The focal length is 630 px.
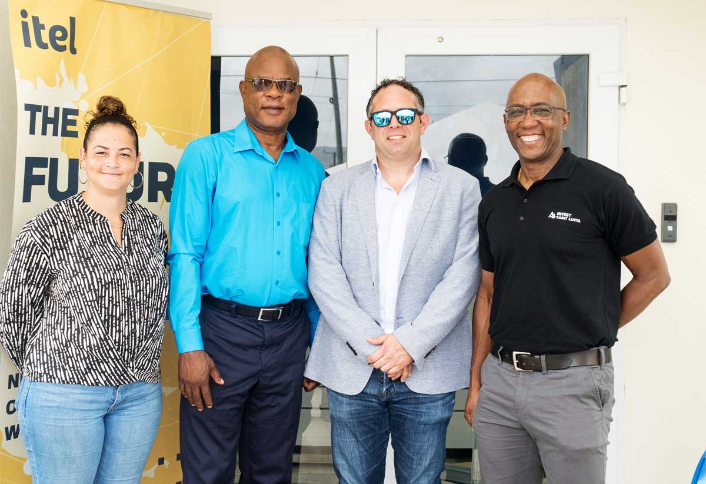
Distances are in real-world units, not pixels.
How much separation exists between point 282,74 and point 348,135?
77cm

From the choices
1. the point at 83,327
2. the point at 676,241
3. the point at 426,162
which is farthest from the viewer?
the point at 676,241

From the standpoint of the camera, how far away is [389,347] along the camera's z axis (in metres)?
2.27

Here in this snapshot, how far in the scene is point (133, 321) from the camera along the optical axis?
7.16 feet

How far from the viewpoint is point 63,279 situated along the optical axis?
2109mm

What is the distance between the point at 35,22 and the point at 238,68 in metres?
1.02

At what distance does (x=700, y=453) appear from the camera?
3.23m

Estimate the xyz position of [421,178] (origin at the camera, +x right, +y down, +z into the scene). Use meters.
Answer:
(0.27, -0.25, 2.45)

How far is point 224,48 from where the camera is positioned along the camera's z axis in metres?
3.32

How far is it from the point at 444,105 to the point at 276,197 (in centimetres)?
123

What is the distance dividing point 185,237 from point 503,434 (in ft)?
4.52

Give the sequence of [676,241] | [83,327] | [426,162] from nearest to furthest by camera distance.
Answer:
1. [83,327]
2. [426,162]
3. [676,241]

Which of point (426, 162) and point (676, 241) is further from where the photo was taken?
point (676, 241)

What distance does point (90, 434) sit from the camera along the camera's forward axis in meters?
2.10

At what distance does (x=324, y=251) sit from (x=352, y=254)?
12 cm

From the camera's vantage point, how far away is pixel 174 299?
2.41m

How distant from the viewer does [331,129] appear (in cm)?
335

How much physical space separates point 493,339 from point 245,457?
3.86 ft

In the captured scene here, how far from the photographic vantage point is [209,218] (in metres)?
2.49

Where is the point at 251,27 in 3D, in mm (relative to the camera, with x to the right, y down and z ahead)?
(-534, -1128, 3314)

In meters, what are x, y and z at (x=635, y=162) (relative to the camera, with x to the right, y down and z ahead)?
(1.45, -0.41, 3.23)

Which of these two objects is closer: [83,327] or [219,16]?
[83,327]
